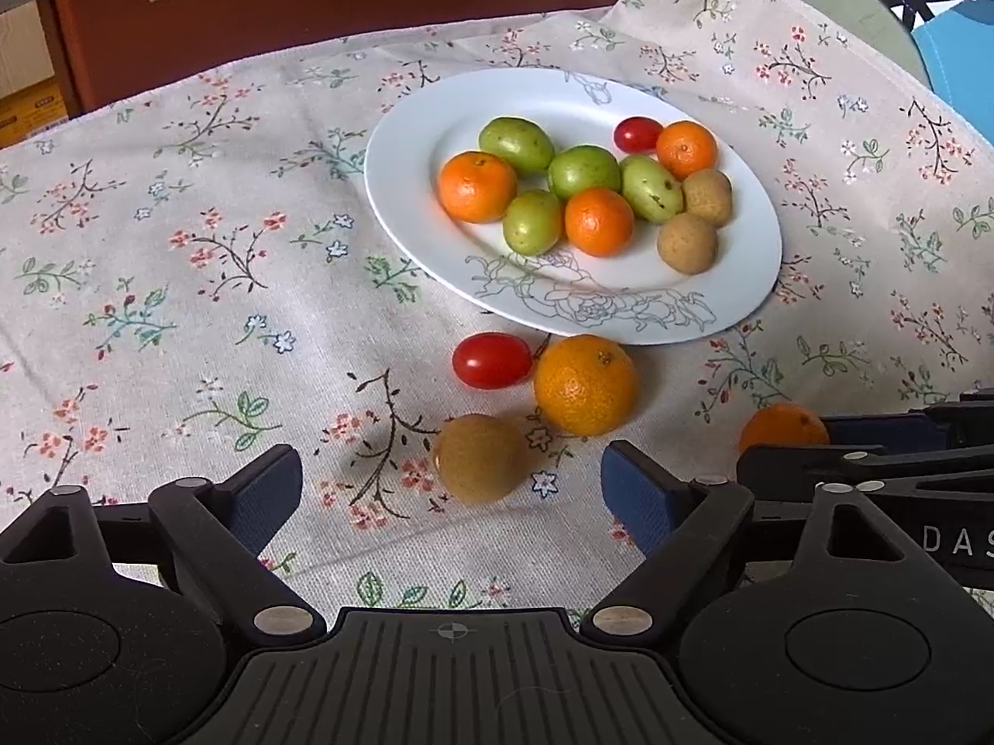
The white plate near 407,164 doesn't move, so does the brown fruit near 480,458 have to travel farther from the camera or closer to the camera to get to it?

farther

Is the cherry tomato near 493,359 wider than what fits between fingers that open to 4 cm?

nope

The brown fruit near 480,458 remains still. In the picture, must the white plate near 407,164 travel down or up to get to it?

down

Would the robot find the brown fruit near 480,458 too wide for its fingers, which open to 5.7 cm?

nope

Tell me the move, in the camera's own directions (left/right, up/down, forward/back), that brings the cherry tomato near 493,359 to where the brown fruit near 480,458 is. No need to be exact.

left: 1 cm, then down: 3 cm, then back: 3 cm

